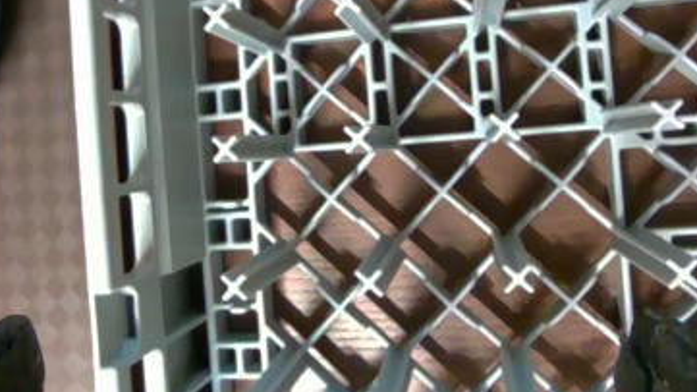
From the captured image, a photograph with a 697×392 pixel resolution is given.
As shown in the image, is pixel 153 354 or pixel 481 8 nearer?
pixel 481 8

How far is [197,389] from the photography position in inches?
12.62

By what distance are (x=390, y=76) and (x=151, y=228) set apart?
0.134m

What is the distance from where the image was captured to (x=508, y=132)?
0.295 meters

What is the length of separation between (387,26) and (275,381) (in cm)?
17.2

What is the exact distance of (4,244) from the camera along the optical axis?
36.5cm

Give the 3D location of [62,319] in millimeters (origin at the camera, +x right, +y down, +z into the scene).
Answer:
(-165, 71, 362)

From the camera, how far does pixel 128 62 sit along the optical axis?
27.3cm

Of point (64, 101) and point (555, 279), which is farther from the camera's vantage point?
point (64, 101)

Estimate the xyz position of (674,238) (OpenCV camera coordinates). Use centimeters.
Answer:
(14.8, 1.9, 29.2)

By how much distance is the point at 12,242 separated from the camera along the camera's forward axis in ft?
1.194

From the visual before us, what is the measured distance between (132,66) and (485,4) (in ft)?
0.507

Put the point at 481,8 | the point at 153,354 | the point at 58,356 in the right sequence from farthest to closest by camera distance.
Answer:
the point at 58,356, the point at 153,354, the point at 481,8

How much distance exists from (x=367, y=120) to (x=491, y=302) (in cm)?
10.8

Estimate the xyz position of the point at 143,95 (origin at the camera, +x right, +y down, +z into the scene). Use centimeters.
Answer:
(-9.3, -4.6, 27.7)

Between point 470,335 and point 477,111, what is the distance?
0.367 feet

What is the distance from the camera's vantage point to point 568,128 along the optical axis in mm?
292

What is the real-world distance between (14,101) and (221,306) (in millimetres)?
173

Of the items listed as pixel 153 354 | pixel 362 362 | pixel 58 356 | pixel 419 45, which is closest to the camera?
pixel 153 354

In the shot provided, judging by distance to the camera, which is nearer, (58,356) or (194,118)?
(194,118)

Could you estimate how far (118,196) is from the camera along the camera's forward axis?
10.62 inches

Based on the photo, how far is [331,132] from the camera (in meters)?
0.318

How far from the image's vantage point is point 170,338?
11.69 inches
